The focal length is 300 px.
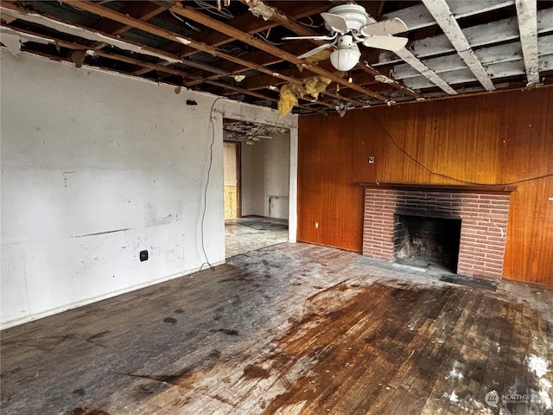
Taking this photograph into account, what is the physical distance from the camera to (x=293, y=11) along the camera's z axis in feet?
7.00

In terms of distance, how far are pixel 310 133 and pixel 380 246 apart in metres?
2.50

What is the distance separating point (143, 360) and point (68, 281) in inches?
57.5

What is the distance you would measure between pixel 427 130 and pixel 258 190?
5747 mm

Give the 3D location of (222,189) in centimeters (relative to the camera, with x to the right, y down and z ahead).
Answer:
(-83, -27, 468)

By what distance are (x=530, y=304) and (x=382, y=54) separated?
10.2ft

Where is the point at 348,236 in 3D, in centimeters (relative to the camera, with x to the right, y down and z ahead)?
(131, 53, 554)

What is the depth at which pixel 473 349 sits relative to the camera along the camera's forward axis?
249 cm

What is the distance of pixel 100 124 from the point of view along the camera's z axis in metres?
3.30

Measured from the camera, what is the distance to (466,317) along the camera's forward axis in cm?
305

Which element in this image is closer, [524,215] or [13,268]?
[13,268]

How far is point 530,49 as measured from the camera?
8.58 feet

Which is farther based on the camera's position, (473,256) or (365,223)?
(365,223)

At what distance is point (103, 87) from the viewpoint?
3.30 m

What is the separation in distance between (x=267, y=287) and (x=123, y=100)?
2.78 meters

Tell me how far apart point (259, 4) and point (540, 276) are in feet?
15.0

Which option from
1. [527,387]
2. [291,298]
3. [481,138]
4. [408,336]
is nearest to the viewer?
[527,387]

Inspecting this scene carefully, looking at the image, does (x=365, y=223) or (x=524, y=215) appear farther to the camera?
(x=365, y=223)

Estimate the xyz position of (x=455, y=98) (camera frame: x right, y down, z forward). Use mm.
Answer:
(2534, -1545, 4297)

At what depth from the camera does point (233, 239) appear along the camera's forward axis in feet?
21.3

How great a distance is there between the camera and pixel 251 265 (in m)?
4.68

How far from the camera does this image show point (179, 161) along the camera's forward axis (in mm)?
4098

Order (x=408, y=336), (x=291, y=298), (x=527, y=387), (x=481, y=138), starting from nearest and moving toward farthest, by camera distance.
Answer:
(x=527, y=387)
(x=408, y=336)
(x=291, y=298)
(x=481, y=138)
